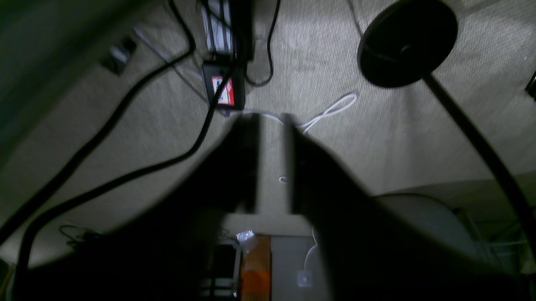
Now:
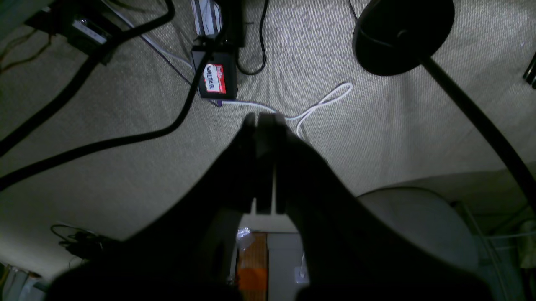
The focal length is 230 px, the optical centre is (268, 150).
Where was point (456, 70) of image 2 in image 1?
[458, 82]
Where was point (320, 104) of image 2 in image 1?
[325, 114]
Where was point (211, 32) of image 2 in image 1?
[221, 49]
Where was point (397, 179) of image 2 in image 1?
[399, 186]
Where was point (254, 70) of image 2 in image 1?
[261, 81]
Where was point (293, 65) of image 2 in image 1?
[299, 76]
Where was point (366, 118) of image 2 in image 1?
[370, 127]
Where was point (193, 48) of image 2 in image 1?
[204, 62]
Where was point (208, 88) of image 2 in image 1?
[218, 100]
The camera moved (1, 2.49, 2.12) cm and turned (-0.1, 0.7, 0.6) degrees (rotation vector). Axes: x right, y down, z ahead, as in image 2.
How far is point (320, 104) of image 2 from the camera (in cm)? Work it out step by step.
In image 1: (325, 114)
Lens distortion: small
With the camera's turn undone = (325, 114) rotated by (0.1, -0.7, -0.6) degrees = (322, 113)
Disparity in y = 113 - 104 = 9 px, too small to triangulate
Depth ≈ 72.4 cm
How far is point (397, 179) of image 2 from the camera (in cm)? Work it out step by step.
In image 1: (399, 186)
Lens distortion: small
With the camera's turn undone = (399, 186) rotated by (0.1, -0.7, -0.6) degrees = (396, 184)
Disparity in y = 184 - 179 = 5 px, too small to triangulate
Depth ≈ 103.3 cm
